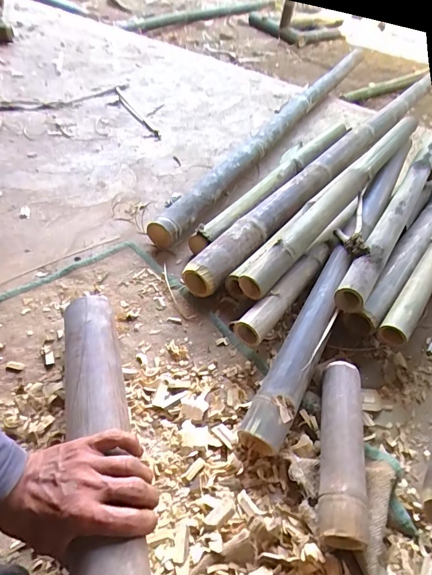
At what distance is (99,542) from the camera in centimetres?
35.7

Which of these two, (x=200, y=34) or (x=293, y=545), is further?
(x=200, y=34)

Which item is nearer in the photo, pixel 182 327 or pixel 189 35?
pixel 182 327

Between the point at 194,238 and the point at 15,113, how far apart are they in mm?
734

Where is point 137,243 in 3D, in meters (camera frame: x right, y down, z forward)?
(-0.154, -0.087, 0.773)

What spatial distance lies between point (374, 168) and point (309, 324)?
0.43 m

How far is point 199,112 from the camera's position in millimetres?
1205

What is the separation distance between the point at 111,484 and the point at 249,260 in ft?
1.47

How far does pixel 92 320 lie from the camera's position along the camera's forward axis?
0.55 m

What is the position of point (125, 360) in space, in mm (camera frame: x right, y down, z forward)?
(-138, 111, 604)

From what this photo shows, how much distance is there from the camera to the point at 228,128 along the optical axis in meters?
1.15

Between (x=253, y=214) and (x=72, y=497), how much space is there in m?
0.57

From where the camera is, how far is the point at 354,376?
1.827 feet

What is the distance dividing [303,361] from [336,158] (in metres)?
0.62

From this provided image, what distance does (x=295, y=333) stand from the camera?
0.59 m

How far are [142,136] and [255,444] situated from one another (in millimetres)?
860

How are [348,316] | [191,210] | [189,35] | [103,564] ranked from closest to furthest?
[103,564] < [348,316] < [191,210] < [189,35]

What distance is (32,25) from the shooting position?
1485 millimetres

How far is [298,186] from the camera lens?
2.801 ft

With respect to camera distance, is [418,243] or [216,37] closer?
[418,243]

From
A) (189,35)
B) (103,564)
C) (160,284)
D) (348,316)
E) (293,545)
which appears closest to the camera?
(103,564)

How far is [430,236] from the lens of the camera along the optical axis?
0.74 metres

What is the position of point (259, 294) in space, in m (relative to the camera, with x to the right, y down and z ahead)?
(0.070, 0.011, 0.633)
